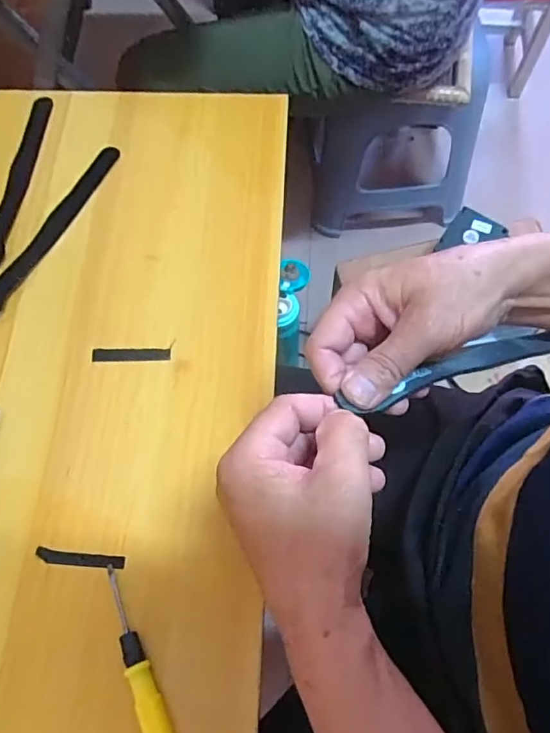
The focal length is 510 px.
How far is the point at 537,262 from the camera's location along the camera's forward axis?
286 millimetres

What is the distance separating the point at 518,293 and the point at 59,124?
0.441 m

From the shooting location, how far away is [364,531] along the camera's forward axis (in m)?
0.225

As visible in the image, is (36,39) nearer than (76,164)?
No

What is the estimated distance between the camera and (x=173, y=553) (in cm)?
34.7

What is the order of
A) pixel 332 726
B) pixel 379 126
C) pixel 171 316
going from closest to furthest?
pixel 332 726
pixel 171 316
pixel 379 126

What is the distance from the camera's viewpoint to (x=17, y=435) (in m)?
0.383

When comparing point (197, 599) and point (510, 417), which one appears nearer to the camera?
point (197, 599)

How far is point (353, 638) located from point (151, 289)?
1.023ft

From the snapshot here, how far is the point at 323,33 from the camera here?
2.202ft

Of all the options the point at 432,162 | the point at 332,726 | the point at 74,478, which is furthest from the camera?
the point at 432,162

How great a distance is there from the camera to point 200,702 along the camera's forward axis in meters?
0.302

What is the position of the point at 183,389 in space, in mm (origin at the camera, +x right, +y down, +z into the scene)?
(-71, 18, 398)

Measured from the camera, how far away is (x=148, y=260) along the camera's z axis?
1.451 ft

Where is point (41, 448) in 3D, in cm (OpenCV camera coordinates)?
(-17.2, 6.1, 37.9)

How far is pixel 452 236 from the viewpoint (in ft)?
2.318

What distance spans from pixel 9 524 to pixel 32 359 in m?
0.127

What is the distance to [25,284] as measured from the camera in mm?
435

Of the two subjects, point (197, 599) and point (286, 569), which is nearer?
point (286, 569)

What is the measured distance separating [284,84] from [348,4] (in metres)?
0.113

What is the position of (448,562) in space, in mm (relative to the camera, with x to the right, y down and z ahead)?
(140, 158, 402)

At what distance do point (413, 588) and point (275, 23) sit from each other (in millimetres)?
698

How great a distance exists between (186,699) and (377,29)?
2.390 ft
